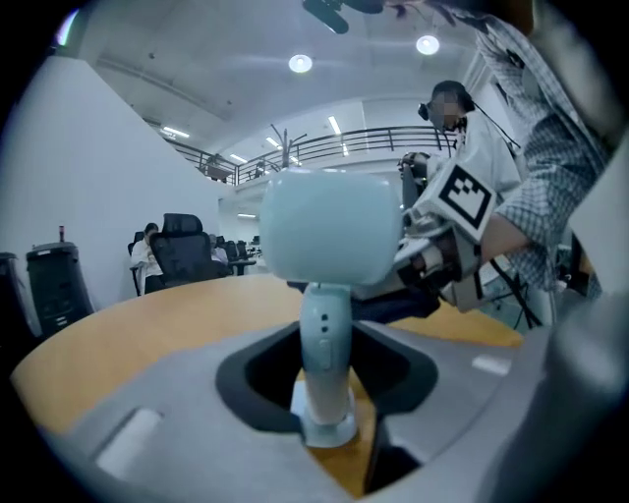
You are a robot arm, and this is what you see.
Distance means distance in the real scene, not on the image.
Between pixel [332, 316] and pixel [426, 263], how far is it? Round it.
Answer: Approximately 11 cm.
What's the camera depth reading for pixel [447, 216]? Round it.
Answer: Approximately 11 cm.
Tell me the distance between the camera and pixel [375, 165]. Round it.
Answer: Approximately 293 cm.
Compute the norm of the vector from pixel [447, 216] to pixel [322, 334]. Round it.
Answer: Approximately 15 cm.
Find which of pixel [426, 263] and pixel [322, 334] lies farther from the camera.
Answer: Pixel [426, 263].
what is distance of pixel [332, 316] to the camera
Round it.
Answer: Approximately 8 cm.
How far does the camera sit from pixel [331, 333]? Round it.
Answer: Approximately 8 cm.
